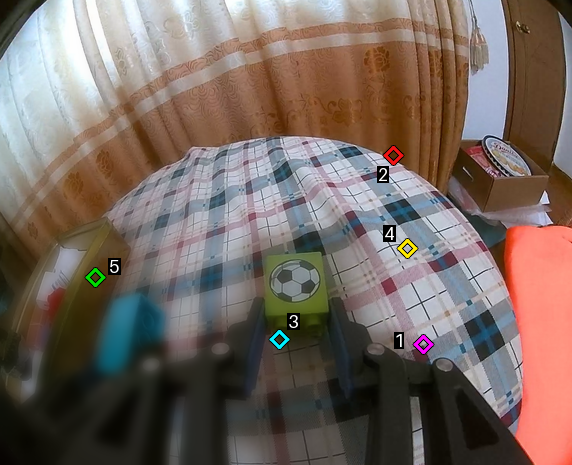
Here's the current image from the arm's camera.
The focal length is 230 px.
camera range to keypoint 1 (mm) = 96
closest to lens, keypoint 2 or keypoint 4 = keypoint 4
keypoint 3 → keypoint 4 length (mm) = 99
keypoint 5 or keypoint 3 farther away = keypoint 5
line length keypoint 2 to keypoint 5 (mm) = 771
